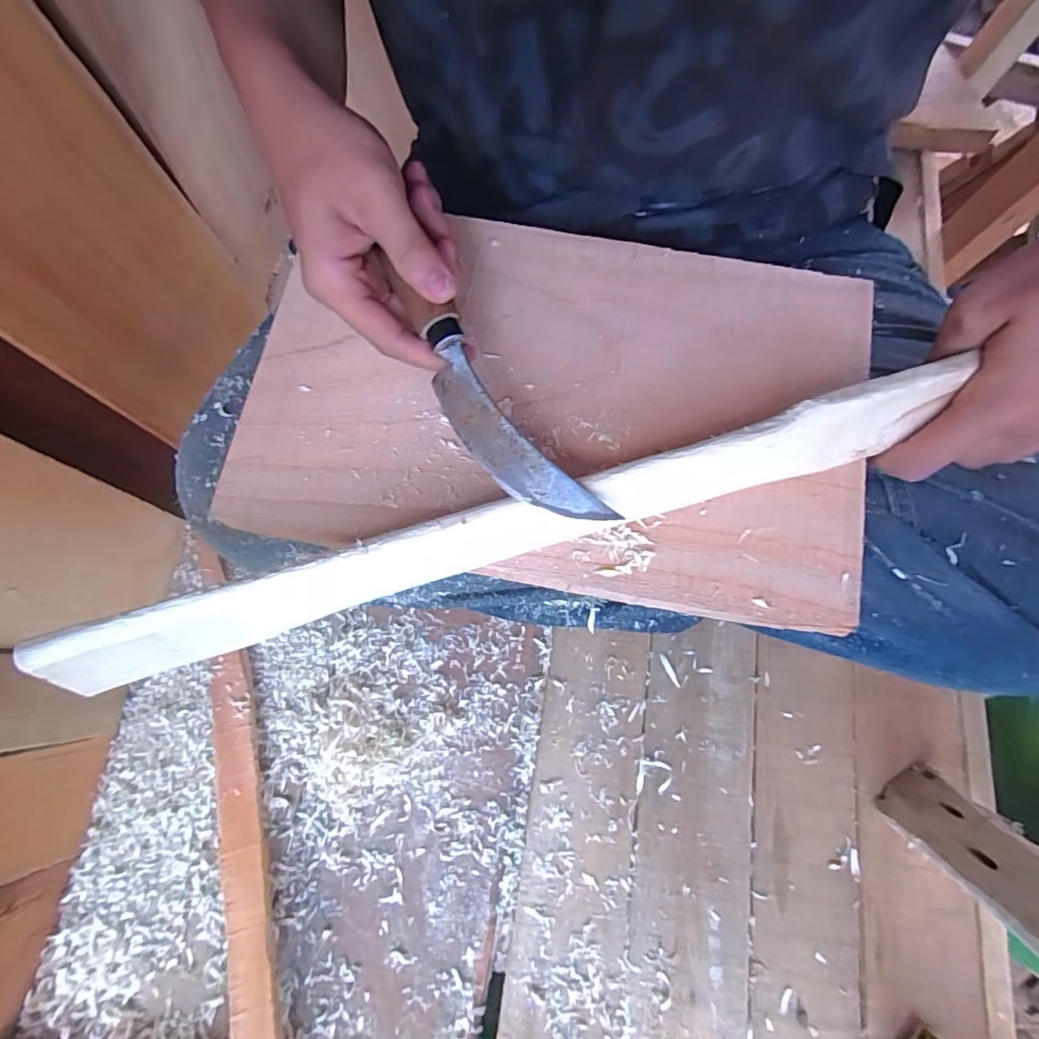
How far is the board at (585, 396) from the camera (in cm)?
28.8
